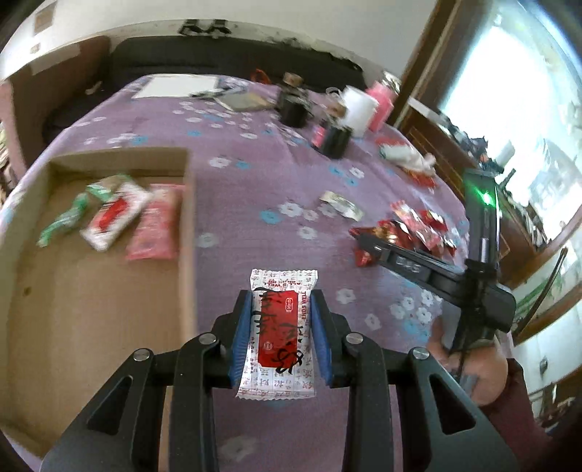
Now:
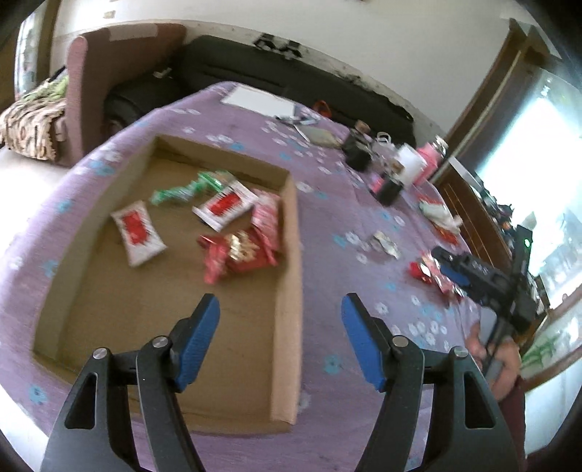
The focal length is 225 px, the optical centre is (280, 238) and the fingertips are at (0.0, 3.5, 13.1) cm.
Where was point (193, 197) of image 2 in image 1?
[80, 218]
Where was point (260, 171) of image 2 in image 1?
[155, 161]
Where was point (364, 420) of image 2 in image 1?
[330, 453]
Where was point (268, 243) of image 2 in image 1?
[150, 249]
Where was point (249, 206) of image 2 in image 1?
[140, 208]
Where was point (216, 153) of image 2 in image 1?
[105, 156]
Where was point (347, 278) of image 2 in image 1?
[282, 265]
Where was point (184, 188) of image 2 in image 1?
[70, 211]
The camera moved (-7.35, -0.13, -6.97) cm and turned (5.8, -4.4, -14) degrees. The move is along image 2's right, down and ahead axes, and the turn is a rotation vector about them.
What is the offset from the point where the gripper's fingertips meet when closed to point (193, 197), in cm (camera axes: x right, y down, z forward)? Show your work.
Match in image 1: (80, 218)
Lens distortion: too large to triangulate
Depth ≈ 25.0 cm
Right of the camera ≈ -10.3 cm
Down from the camera ≈ -4.8 cm
From the fingertips = (right, down, depth) - fingertips = (-10.3, -4.8, 25.0) - (0.0, 3.5, 13.1) = (-10.3, -8.3, 11.9) cm
Between the fingers? no
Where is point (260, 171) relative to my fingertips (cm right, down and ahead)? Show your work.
Match in image 1: (155, 161)
Lens distortion: too large to triangulate
Depth ≈ 29.7 cm
Right of the camera ≈ -2.7 cm
Down from the camera ≈ -9.1 cm
From the fingertips = (right, down, depth) - fingertips = (-2.7, -9.1, 29.7) - (0.0, 3.5, 13.1) = (-2.7, -12.6, 16.6) cm
Between the fingers? no
